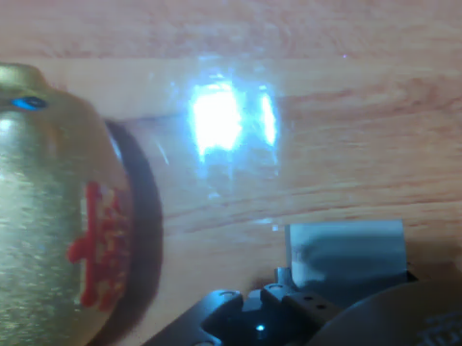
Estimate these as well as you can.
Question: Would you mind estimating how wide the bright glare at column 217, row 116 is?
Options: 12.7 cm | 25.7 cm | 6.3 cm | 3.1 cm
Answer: 3.1 cm

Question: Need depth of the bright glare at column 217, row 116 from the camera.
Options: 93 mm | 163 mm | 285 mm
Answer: 285 mm

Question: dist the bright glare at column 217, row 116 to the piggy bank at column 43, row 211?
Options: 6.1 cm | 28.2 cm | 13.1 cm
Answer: 13.1 cm

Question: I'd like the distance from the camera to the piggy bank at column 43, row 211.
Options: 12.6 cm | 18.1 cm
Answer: 18.1 cm

